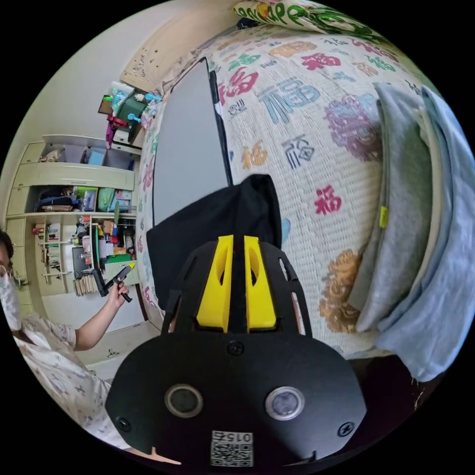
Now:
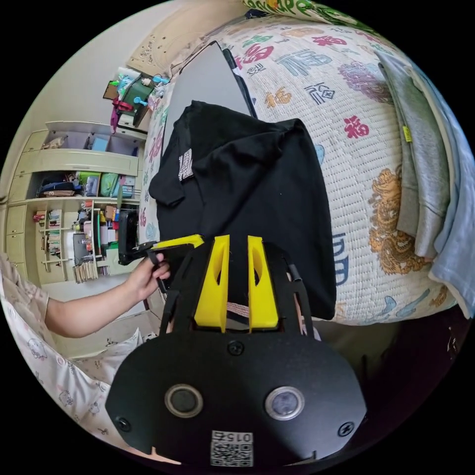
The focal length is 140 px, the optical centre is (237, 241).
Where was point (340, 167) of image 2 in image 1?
[301, 246]
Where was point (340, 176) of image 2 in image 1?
[300, 254]
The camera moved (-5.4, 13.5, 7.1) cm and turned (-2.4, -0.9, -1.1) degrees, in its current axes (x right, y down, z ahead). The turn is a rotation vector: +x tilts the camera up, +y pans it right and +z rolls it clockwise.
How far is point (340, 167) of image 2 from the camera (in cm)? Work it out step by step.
Same point in image 1: (301, 246)
Lens distortion: too large to triangulate
Depth by eye ≈ 19.5 cm
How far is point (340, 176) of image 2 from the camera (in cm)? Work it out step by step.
Same point in image 1: (300, 254)
Lens distortion: too large to triangulate
Depth by eye ≈ 19.9 cm
